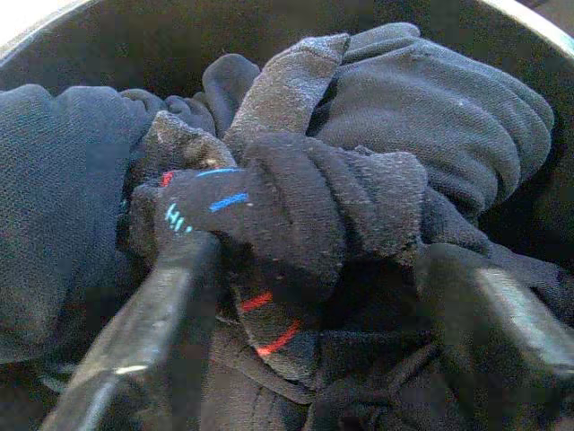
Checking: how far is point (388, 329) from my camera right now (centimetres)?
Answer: 10.8 centimetres.
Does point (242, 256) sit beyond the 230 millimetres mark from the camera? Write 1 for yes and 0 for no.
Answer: 0
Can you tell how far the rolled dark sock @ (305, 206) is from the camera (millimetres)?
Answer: 94 millimetres.
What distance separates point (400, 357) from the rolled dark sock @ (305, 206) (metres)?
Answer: 0.052 metres.
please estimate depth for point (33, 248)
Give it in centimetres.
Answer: 9.4 centimetres.
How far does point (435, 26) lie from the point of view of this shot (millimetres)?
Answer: 184 millimetres.
